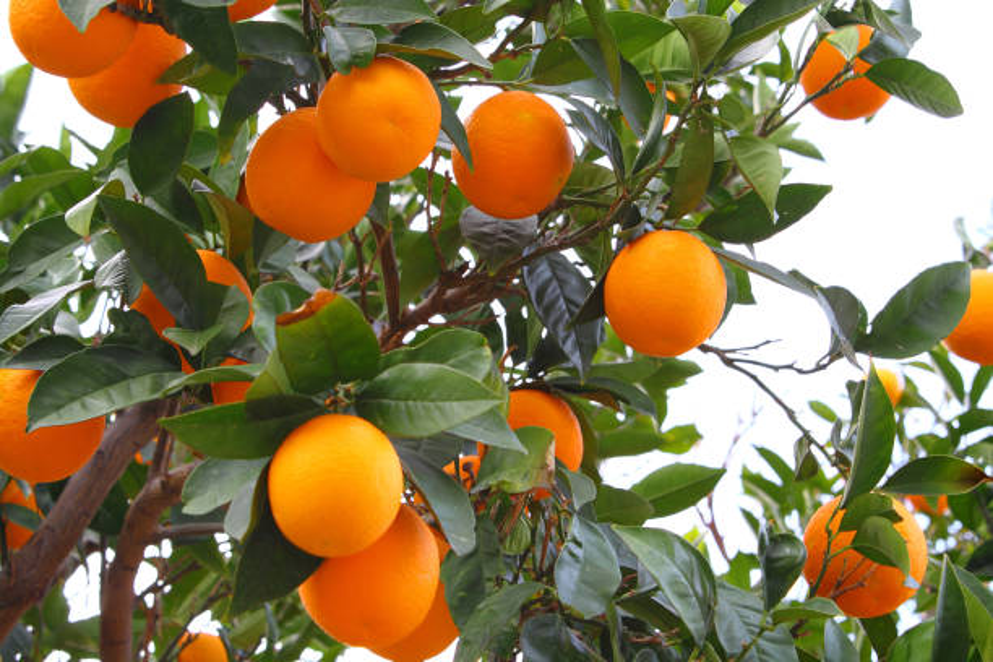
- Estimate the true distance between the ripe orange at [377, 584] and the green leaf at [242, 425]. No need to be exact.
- 12 centimeters
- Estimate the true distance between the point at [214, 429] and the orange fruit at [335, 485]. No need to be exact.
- 8 centimeters
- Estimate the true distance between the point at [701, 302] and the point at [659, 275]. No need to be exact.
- 3 centimeters
